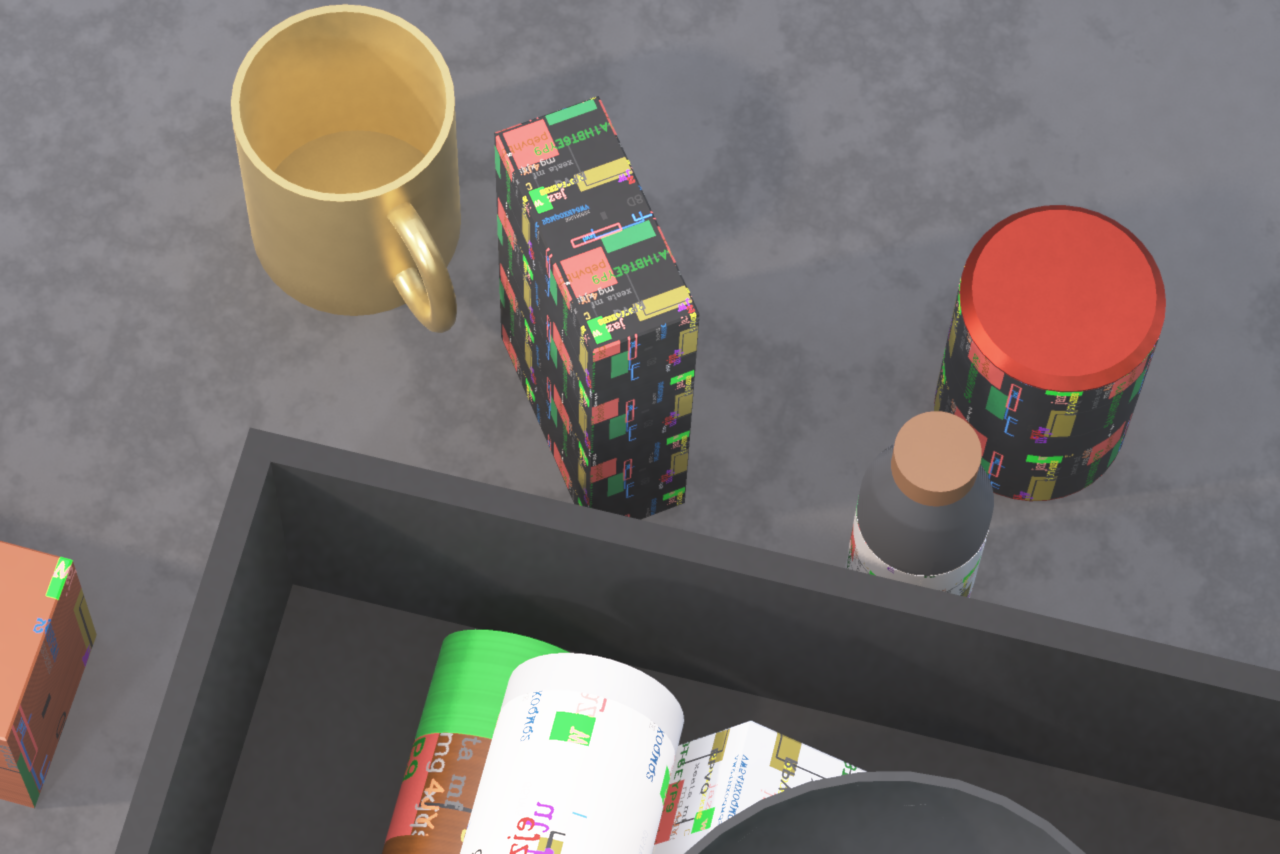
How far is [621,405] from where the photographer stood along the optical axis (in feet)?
4.318

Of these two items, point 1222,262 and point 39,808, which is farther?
point 1222,262

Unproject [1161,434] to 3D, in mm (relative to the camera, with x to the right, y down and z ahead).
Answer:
(200, 3, 1442)

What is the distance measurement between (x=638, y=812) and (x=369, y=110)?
343mm

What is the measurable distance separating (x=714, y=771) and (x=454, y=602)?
14.3 centimetres

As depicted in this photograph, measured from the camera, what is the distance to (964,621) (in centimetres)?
128.1

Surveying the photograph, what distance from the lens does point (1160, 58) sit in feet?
4.947

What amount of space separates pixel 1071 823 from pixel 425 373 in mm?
300

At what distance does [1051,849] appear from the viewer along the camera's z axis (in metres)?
1.201

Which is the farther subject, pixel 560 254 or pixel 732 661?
pixel 732 661

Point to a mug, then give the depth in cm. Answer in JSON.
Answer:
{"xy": [348, 136], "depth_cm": 148.2}

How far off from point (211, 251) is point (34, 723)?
22.1 centimetres

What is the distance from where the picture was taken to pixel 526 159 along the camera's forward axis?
4.245 ft

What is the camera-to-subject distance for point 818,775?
128.9cm

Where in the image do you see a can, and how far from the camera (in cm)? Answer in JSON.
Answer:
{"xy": [1051, 347], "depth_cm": 133.4}

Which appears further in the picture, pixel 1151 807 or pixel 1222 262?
pixel 1222 262

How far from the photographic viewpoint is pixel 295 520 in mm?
1346

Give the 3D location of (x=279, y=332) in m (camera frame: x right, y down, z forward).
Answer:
(-0.139, -0.036, 1.452)

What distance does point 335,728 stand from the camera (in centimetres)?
138.5
